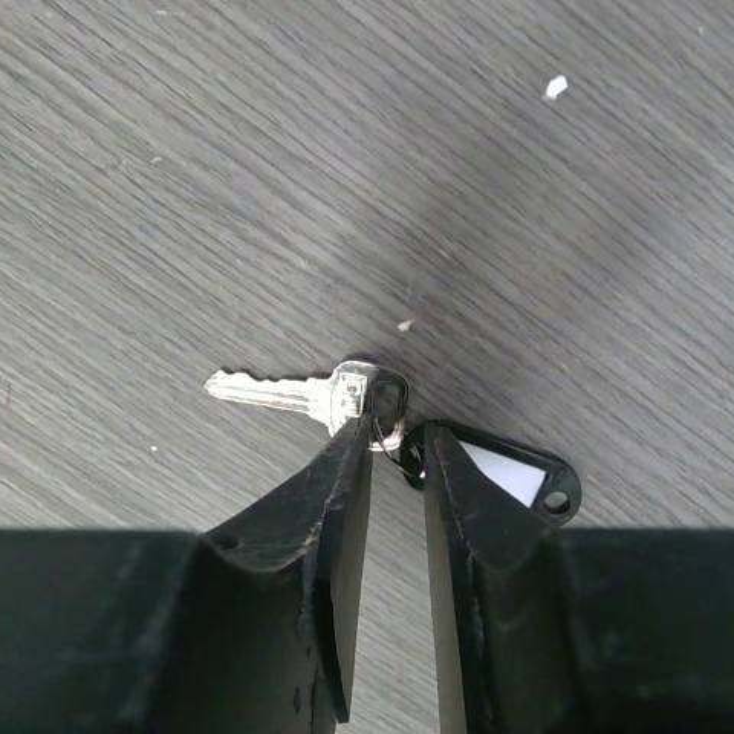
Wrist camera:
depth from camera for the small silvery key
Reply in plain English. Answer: Estimated at 151 mm.
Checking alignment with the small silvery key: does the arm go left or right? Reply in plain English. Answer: Going by the photo, left.
